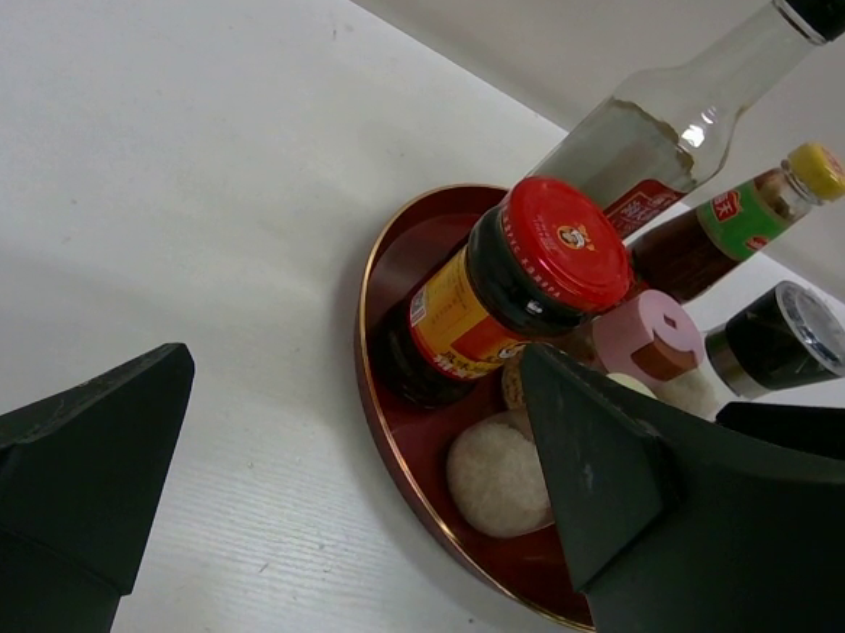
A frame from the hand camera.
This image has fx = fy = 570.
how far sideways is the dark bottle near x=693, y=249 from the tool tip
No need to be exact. 20cm right.
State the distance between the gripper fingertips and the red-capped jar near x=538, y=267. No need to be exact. About 11cm.
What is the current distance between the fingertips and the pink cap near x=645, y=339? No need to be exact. About 20cm.
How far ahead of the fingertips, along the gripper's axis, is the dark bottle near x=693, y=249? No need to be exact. About 15cm.
